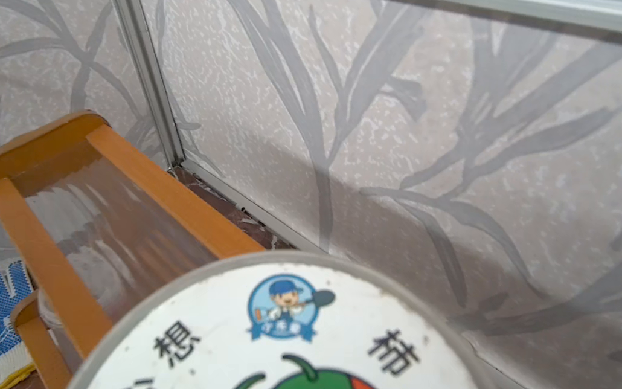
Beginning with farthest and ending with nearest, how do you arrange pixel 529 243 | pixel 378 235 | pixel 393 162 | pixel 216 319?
pixel 378 235, pixel 393 162, pixel 529 243, pixel 216 319

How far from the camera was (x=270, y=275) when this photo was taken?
0.095m

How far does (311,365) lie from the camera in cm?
7.9

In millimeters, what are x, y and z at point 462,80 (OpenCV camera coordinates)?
(127, -91, 359)

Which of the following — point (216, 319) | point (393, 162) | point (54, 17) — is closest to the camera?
point (216, 319)

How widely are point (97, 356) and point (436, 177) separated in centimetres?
39.2

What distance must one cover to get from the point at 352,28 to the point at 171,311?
14.54 inches

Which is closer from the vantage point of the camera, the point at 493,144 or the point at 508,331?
the point at 493,144

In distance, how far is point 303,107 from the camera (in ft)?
1.678

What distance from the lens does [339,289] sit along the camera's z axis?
9.2 centimetres

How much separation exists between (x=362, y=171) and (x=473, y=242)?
141 millimetres

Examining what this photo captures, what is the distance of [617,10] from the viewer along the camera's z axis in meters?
0.238

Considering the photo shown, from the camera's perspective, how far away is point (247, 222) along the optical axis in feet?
2.190

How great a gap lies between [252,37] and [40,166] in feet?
0.963

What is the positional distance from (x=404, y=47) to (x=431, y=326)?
0.336 metres

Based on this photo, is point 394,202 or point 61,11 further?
point 61,11

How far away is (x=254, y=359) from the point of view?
3.17 inches

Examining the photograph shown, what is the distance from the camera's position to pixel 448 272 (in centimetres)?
48.5

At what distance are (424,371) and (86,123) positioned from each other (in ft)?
1.123

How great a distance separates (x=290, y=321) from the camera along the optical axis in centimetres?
8.6

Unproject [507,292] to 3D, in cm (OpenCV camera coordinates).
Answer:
(20.0, 9.3, 44.2)

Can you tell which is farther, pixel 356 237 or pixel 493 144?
pixel 356 237

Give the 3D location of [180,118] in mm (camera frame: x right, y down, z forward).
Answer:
(-252, -136, 756)
